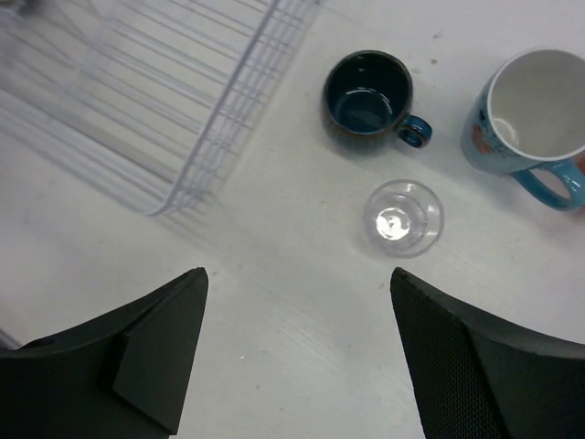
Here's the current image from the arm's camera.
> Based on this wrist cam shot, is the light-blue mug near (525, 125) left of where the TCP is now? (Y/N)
N.
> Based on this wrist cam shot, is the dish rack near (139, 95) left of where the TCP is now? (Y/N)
Y.
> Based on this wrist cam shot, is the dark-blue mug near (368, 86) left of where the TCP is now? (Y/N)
N.
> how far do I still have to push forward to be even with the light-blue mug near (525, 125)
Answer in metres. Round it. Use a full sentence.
Looking down the gripper's axis, the fingertips are behind the light-blue mug near (525, 125) by 0.19 m.
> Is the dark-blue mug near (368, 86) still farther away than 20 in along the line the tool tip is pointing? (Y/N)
N.
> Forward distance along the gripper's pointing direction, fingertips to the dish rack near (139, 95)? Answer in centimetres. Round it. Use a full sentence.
The remaining forward travel before the fingers are even with the dish rack near (139, 95) is 28 cm.
